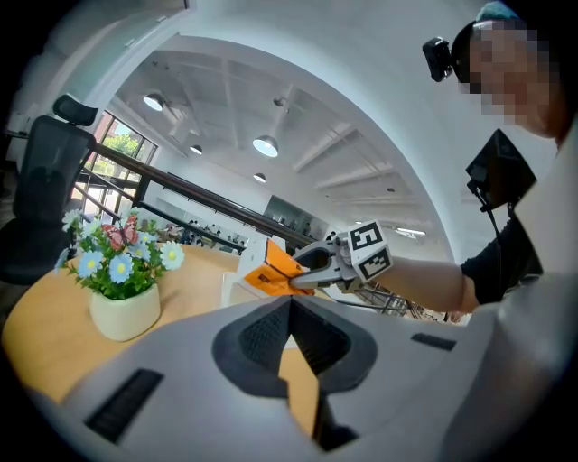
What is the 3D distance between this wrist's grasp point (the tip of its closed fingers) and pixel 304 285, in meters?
0.142

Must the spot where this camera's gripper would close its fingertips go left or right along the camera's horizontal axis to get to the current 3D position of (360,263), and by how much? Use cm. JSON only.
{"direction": "right", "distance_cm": 10.0}

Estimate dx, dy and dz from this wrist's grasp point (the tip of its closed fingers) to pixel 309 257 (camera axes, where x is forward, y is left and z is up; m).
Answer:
(0.179, -0.036, -0.009)

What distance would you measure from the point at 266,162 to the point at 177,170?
12.000ft

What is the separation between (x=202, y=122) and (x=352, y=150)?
4.739 meters

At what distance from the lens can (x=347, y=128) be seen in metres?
2.351

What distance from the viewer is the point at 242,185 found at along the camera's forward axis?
5.323 metres

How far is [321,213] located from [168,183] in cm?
571.9

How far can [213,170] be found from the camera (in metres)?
4.878

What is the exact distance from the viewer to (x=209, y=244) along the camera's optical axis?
5.499 m

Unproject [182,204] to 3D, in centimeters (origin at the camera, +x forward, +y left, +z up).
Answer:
(480.1, 443.7, 102.4)

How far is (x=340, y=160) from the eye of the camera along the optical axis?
365.4 centimetres

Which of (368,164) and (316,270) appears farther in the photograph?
(368,164)

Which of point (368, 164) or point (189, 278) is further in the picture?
point (368, 164)

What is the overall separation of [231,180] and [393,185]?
5.680 meters

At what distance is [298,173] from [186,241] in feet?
18.171

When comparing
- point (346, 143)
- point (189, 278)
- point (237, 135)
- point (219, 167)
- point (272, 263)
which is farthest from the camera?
point (219, 167)

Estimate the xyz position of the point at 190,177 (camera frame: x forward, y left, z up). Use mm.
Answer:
(4515, 3926, 2050)

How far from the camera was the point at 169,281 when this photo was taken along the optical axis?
0.259m

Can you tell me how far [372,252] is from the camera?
18.2 centimetres

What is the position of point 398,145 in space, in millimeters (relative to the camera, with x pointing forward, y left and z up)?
(880, -950, 723)

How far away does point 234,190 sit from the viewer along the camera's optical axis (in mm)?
5243

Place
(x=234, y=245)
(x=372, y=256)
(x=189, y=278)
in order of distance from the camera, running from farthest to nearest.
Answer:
(x=234, y=245)
(x=189, y=278)
(x=372, y=256)

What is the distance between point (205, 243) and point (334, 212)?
5973 millimetres

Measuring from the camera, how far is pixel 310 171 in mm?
5193

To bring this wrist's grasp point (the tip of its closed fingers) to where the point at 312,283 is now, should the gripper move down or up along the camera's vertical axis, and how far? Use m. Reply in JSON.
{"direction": "down", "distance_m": 0.047}
